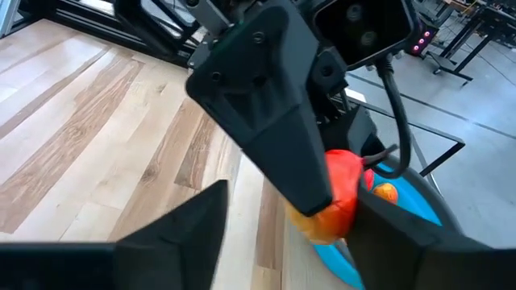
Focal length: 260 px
(1) Q: lateral offset of the fruit @ <334, 197> from the end effector's fingertips.
Solution: Right by 0.6 in.
